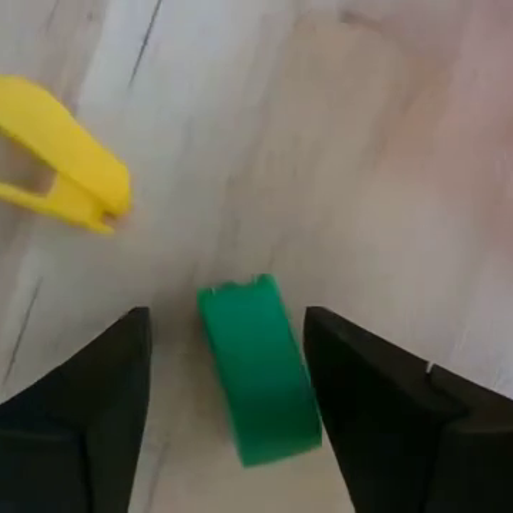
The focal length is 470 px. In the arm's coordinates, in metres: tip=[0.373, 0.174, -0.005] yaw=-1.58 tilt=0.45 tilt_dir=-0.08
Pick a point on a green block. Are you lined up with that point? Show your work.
Green block: pixel (261, 369)
Where the gripper would land: (240, 333)
Gap right in the picture ≈ 0.003 m
Gap up in the picture ≈ -0.006 m
Picture right, in the arm's axes = (cos(yaw), sin(yaw)) = (cos(-1.58), sin(-1.58)) = (-0.009, -1.000)
Picture up, in the arm's axes = (-sin(yaw), cos(yaw)) = (1.000, -0.009)
Move = gap right × picture right + gap up × picture up = 0.003 × (-0.009, -1.000) + (-0.006) × (1.000, -0.009) = (-0.006, -0.003) m
Goal = tip + move = (0.373, 0.174) + (-0.006, -0.003) = (0.367, 0.171) m
Distance to move = √((-0.006)² + (-0.003)²) = 0.007 m
Lined up (within 0.02 m)? 0.007 < 0.02, so yes
